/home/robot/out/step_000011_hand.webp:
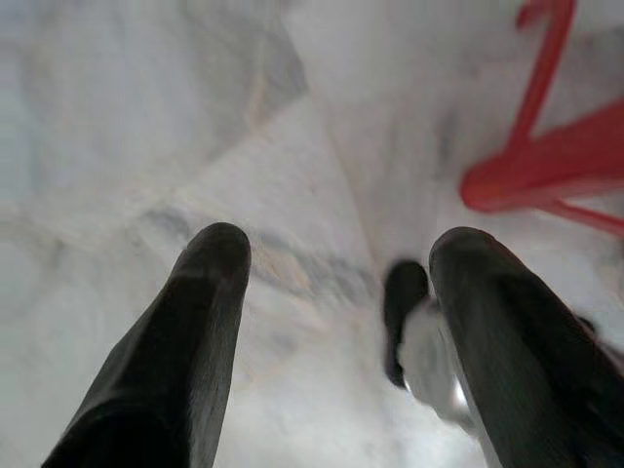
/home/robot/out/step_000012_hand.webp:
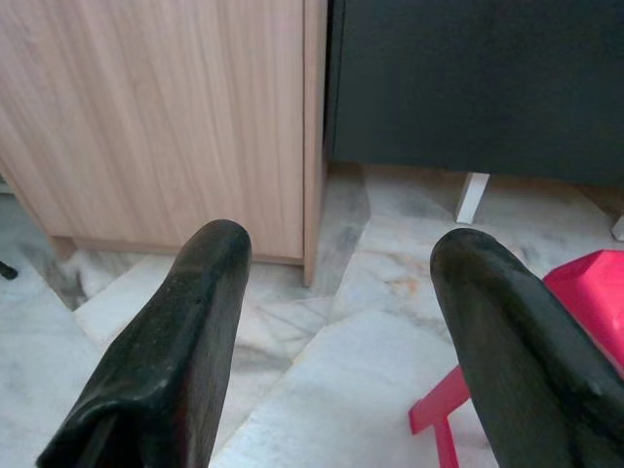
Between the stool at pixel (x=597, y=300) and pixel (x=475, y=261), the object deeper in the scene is the stool at pixel (x=597, y=300).
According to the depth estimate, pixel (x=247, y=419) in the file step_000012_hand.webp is 65 centimeters from the camera.
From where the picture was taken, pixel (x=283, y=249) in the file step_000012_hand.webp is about 78 centimeters away.
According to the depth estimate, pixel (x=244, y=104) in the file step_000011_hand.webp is 64 centimeters from the camera.
